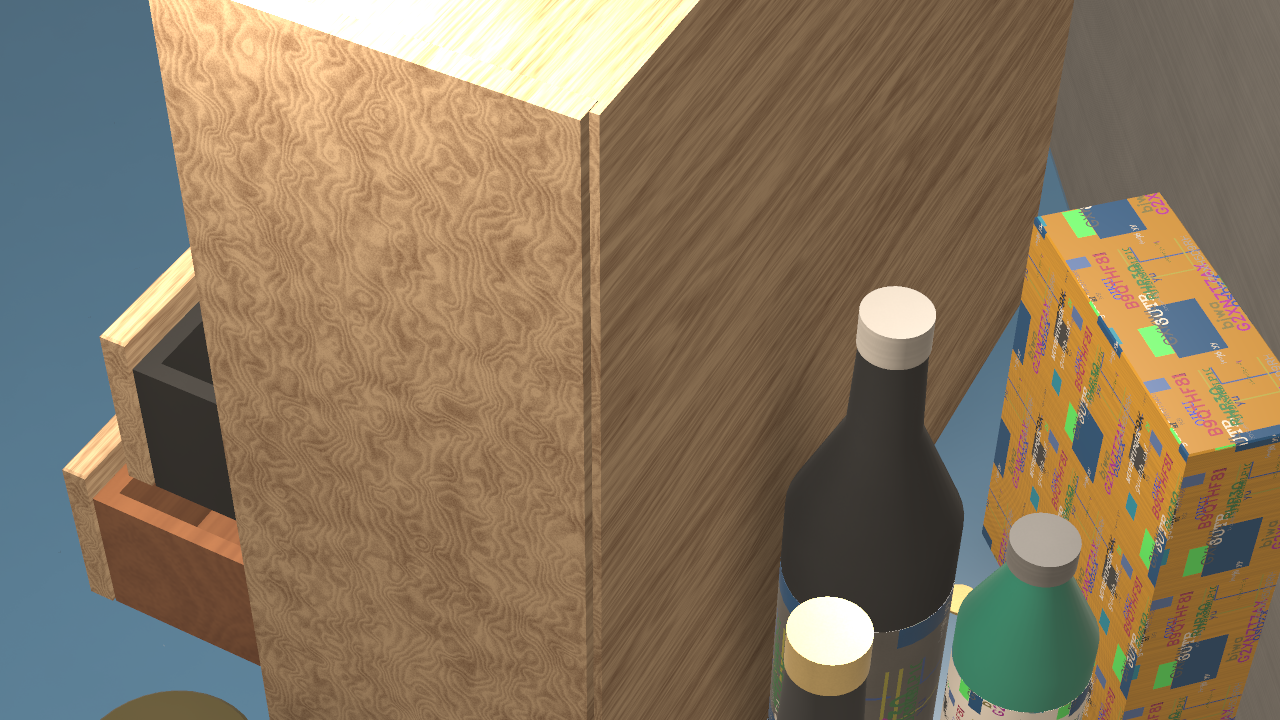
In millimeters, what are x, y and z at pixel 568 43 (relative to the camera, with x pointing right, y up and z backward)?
(-22, 97, -722)

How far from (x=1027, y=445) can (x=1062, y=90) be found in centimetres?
121.9

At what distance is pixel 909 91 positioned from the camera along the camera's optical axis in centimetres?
99.3

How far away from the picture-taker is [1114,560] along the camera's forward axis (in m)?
1.07

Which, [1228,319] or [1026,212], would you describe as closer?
[1228,319]

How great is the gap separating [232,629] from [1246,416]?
0.44m

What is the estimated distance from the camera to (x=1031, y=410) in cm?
113.3

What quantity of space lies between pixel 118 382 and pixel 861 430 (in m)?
0.30

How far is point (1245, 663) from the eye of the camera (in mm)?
1099

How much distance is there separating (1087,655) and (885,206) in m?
0.21

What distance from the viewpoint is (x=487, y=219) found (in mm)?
743

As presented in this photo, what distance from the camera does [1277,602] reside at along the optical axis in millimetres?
1739

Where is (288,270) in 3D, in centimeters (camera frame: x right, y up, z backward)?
(-12.1, 3.1, -81.0)

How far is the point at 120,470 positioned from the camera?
1.02m

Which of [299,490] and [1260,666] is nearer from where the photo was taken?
[299,490]

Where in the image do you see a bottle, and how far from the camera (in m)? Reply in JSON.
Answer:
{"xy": [879, 515], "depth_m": 0.961}

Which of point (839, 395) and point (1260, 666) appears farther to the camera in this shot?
point (1260, 666)

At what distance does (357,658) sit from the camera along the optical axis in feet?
3.13
